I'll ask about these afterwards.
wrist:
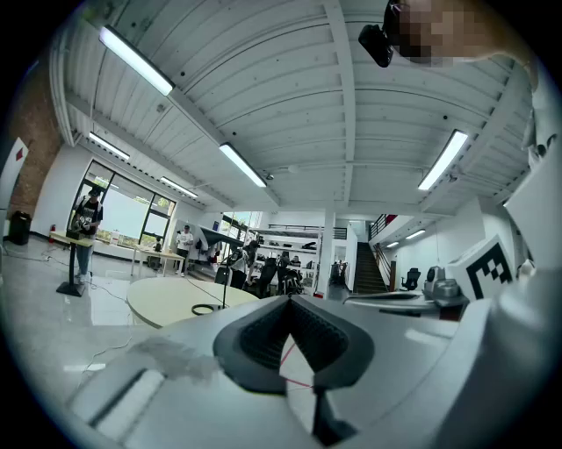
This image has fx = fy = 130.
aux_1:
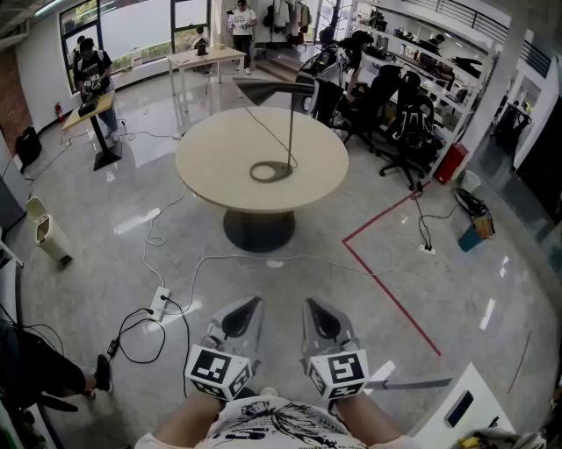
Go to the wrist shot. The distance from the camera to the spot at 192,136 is 5.1 ft.
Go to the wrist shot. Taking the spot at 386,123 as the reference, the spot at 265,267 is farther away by 3.7 ft.
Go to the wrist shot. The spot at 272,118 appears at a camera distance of 4.2 ft.
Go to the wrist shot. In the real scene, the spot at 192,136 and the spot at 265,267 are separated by 7.9 ft, point to point.
